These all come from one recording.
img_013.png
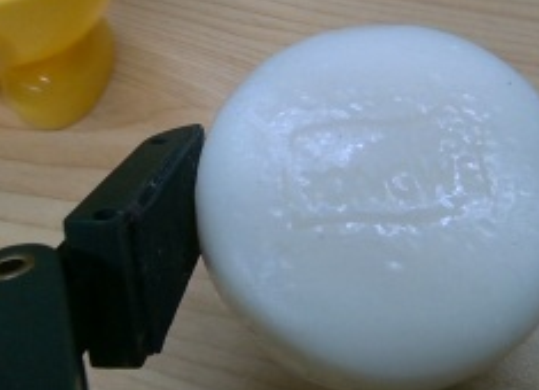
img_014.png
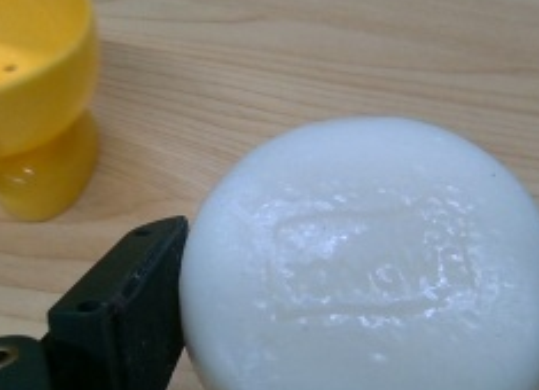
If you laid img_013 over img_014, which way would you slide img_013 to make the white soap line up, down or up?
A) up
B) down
B)

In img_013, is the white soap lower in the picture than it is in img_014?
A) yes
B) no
B)

